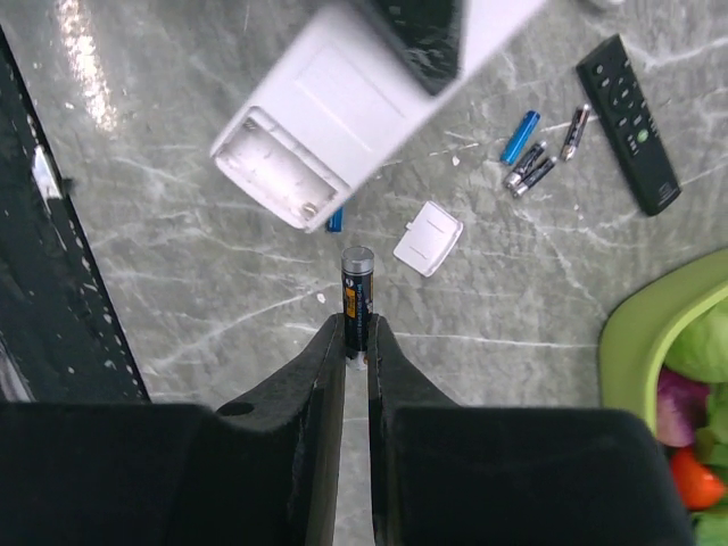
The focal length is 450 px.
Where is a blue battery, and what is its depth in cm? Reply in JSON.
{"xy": [519, 139], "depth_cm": 33.6}
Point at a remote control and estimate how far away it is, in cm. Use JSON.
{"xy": [605, 71], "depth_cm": 33.7}
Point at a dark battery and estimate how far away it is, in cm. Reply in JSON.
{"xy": [357, 258], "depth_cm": 12.9}
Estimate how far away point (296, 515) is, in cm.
6.5
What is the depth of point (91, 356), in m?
0.29
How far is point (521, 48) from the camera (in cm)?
32.6
